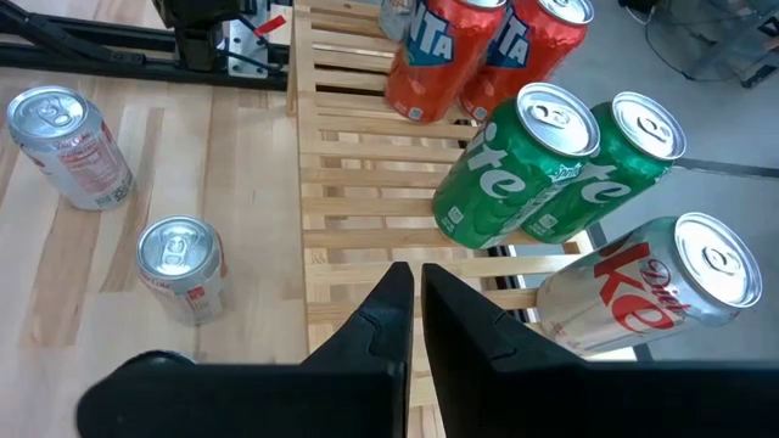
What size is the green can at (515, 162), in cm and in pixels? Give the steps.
Real span ≈ 12.6 cm
Edge pixels: (444, 234), (579, 99)
Span in pixels = √((579 − 444)² + (234 − 99)²) = 191 px
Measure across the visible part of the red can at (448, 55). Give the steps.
Real span ≈ 6.0 cm
Edge pixels: (406, 34), (476, 69)
Span in pixels = √((476 − 406)² + (69 − 34)²) = 78 px
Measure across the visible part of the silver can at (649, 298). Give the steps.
Real span ≈ 6.2 cm
Edge pixels: (634, 230), (659, 338)
Span in pixels = √((659 − 634)² + (338 − 230)²) = 111 px
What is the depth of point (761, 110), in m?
2.657
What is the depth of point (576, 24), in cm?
28.8
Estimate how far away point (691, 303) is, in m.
0.199
